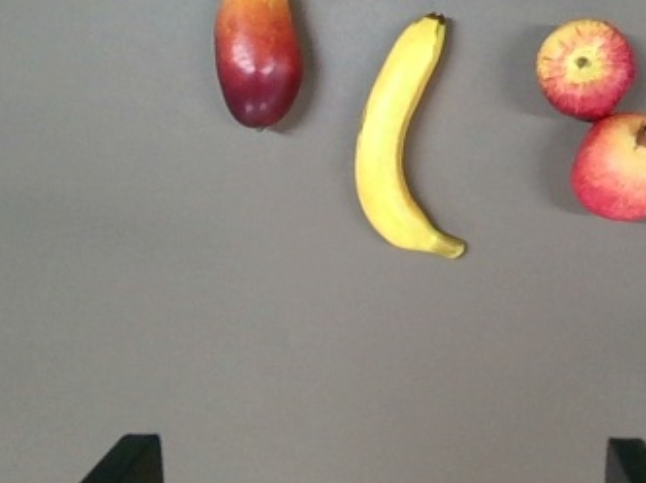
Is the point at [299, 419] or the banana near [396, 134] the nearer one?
the banana near [396, 134]
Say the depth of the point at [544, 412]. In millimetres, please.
~612 millimetres
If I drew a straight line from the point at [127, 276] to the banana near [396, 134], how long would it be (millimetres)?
~288 millimetres
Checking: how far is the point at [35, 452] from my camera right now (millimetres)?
~769 millimetres
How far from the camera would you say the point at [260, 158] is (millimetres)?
~651 millimetres
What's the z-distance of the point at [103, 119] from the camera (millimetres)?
~688 millimetres
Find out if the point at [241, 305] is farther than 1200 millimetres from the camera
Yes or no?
no
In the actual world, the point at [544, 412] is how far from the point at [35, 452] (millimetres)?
~481 millimetres
